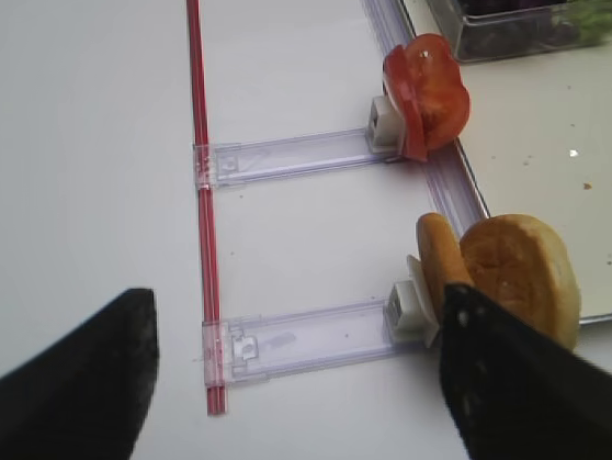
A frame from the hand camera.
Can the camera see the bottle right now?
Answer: No.
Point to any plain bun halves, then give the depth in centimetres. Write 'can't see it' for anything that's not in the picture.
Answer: (x=513, y=280), 28.5 cm
